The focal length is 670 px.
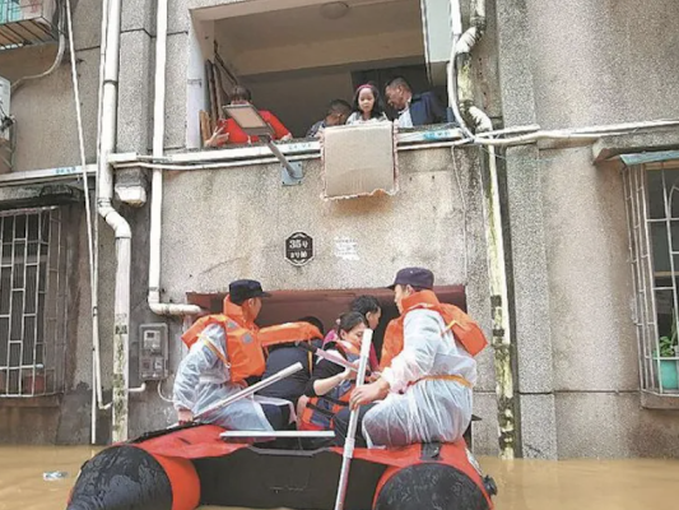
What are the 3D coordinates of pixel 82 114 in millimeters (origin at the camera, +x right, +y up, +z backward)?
(-2979, 1630, -7605)

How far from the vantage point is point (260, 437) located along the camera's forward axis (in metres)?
4.69

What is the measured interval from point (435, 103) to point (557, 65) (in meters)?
1.28

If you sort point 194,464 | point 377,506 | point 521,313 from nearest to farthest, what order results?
point 377,506
point 194,464
point 521,313

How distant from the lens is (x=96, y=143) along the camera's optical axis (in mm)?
7464

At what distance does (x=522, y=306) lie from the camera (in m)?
6.21

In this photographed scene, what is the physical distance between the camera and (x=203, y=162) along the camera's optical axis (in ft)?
23.1

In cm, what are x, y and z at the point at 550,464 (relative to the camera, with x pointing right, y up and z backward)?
(181, -180, -579)

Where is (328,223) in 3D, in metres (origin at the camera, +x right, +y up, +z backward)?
(-0.12, 0.31, -6.69)

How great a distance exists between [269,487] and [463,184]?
3.47 meters

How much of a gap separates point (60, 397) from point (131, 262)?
1.67 meters

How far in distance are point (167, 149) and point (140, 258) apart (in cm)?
122

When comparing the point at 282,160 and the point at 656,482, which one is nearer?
the point at 656,482

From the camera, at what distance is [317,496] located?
4.27 metres

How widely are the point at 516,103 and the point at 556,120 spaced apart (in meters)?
0.43

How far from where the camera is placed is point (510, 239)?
20.9 feet

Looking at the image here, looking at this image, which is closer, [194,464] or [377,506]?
[377,506]

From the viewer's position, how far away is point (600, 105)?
646 centimetres

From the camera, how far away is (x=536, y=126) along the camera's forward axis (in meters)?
6.37

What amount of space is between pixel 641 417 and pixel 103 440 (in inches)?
206

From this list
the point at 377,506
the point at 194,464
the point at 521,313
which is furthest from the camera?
the point at 521,313

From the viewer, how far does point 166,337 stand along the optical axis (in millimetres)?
6782

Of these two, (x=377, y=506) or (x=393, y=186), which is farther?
(x=393, y=186)
